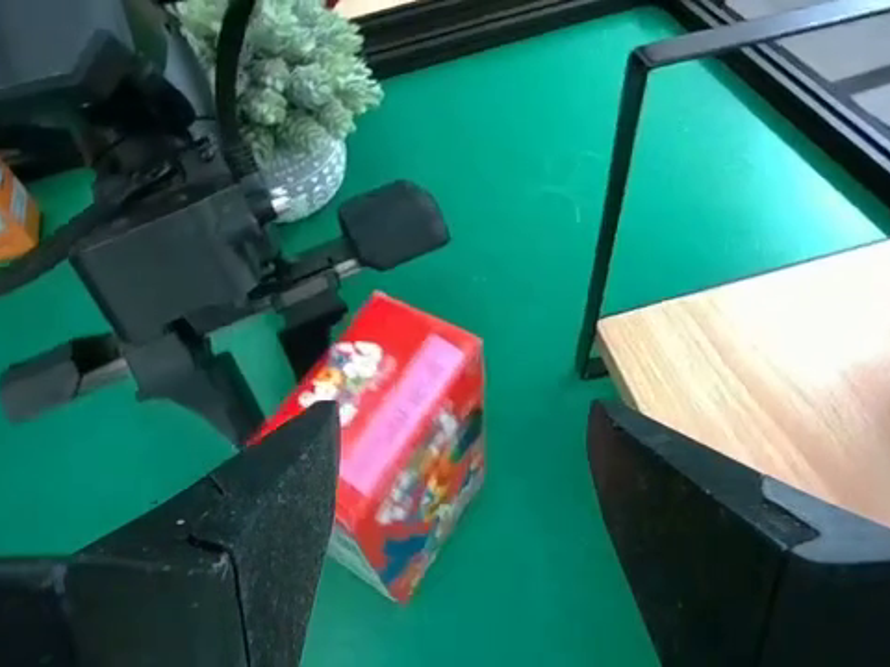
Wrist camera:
If the camera had to face the potted plant near (306, 86) squarely, which way would it rotate, left or right? Answer in JSON.
Answer:
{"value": "left"}
To slide the potted plant near (306, 86) to the horizontal centre of the photo, which way should it move, right or left? Answer in JSON.
Answer:
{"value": "right"}
